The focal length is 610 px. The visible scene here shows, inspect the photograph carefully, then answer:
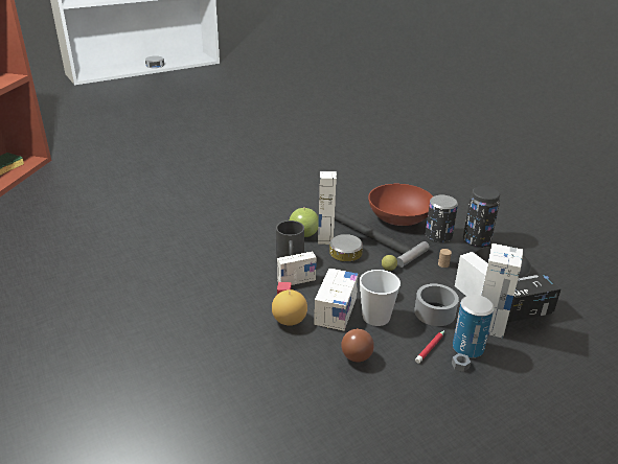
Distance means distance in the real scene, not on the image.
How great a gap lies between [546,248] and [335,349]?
2.314 feet

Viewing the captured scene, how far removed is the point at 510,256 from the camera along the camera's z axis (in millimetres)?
1240

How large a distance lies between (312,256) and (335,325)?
0.195 m

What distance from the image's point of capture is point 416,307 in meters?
1.361

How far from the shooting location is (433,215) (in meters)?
1.597

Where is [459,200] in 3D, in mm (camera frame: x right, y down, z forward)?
(457, -97, 1832)

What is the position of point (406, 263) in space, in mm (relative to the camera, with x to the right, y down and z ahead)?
(245, 80, 1523)

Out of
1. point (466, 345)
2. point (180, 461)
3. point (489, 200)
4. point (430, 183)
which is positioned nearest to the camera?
point (180, 461)

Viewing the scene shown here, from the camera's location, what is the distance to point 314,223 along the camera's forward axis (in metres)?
1.602

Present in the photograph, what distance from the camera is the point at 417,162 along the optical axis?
2049 millimetres

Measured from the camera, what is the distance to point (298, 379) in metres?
1.198

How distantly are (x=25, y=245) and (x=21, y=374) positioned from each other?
48.9 centimetres

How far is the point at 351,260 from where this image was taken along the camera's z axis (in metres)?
1.540

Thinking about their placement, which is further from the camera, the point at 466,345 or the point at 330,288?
the point at 330,288

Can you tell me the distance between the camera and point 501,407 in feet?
3.763

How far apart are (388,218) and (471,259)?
0.311 metres

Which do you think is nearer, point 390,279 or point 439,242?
point 390,279

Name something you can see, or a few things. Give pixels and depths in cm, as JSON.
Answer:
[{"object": "jar", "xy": [481, 215], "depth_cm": 156.1}, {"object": "can", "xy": [346, 248], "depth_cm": 153.6}, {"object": "hammer", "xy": [385, 239], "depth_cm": 159.6}, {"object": "box", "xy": [533, 298], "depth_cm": 133.7}]
